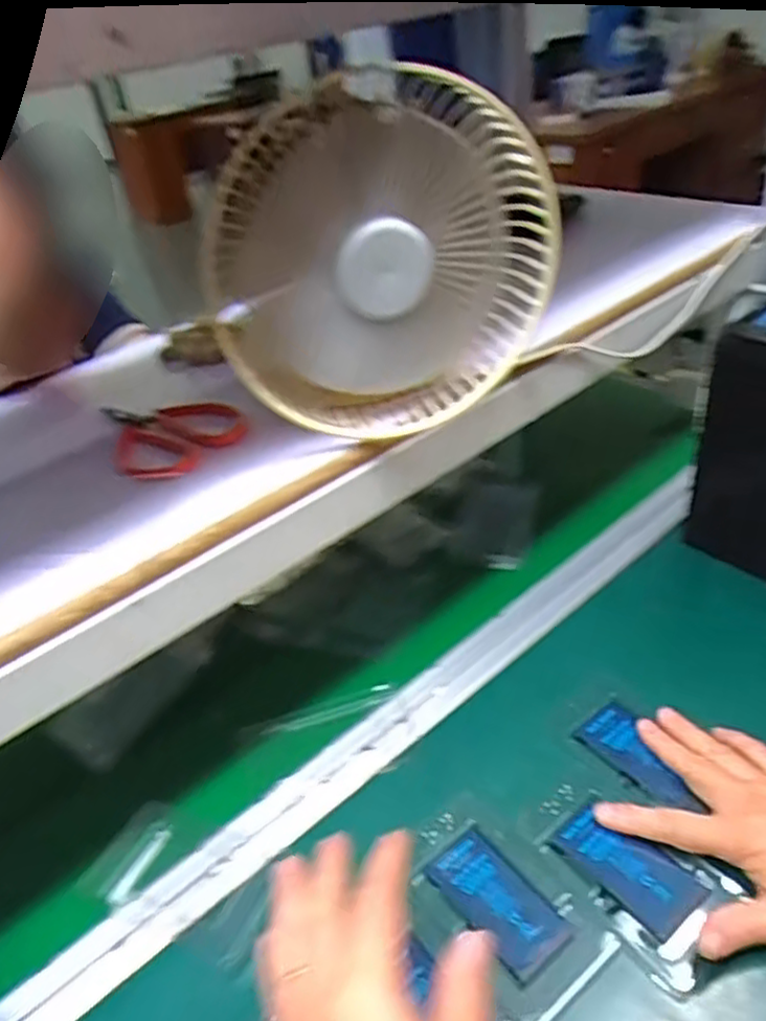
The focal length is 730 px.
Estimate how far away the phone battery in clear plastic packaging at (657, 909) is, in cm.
44.1
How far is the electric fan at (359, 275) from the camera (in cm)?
44.3
